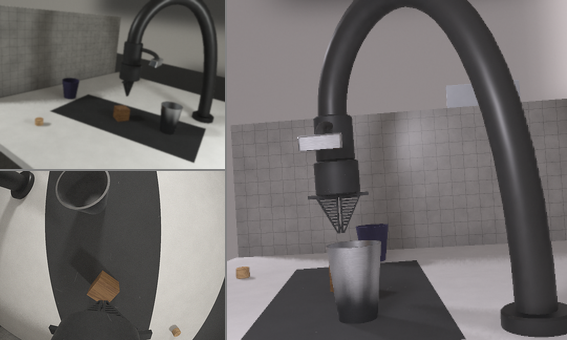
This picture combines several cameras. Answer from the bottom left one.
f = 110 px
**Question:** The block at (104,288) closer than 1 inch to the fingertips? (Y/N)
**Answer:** N

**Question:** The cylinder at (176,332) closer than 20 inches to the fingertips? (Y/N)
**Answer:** Y

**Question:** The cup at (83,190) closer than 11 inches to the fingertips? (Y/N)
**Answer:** Y

